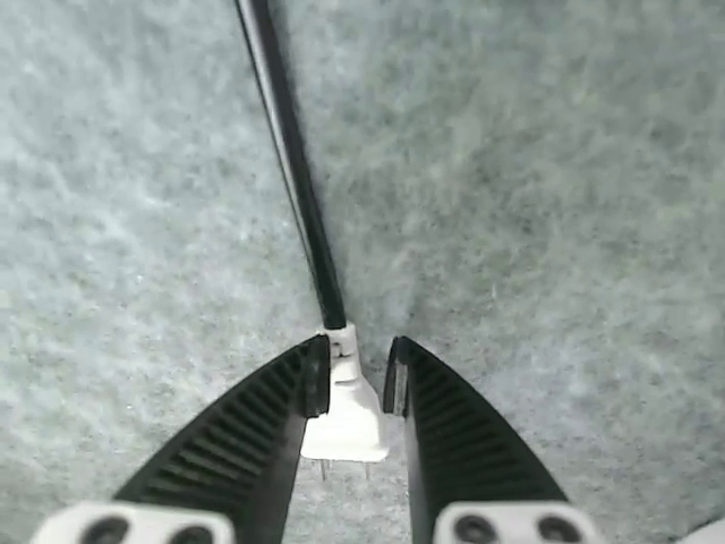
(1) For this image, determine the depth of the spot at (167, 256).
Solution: about 116 mm
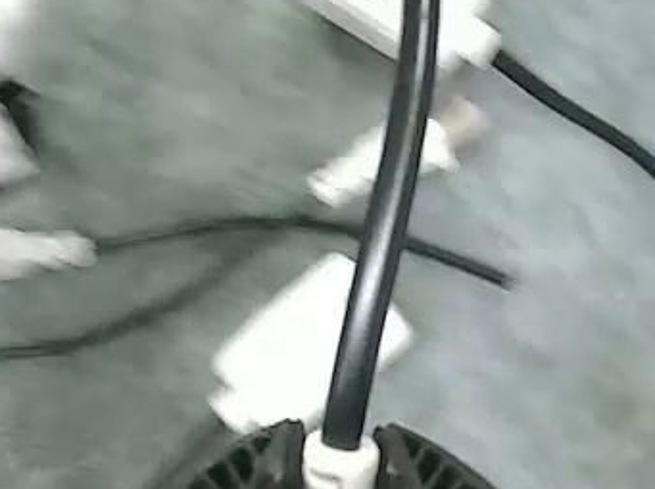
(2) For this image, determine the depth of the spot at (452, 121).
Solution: about 264 mm
